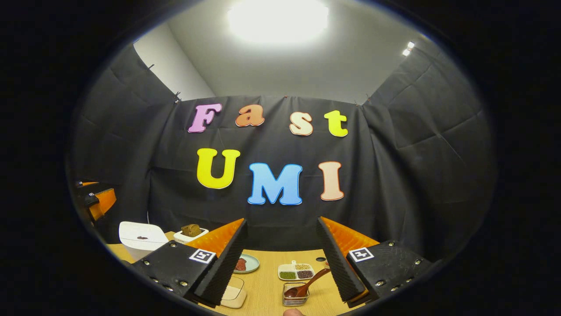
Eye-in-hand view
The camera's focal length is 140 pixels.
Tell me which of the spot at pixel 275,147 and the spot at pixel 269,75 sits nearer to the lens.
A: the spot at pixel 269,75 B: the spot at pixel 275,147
B
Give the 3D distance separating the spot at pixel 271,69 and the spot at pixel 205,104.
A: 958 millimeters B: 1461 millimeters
B
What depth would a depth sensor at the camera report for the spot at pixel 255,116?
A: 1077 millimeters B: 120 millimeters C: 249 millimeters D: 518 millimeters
A
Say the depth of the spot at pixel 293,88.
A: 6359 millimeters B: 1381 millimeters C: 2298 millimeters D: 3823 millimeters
C
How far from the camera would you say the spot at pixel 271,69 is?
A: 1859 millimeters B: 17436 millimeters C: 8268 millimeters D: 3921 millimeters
A
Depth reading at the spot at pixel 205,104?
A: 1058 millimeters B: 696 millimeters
A
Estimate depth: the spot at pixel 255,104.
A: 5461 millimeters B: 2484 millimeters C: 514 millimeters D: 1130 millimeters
D
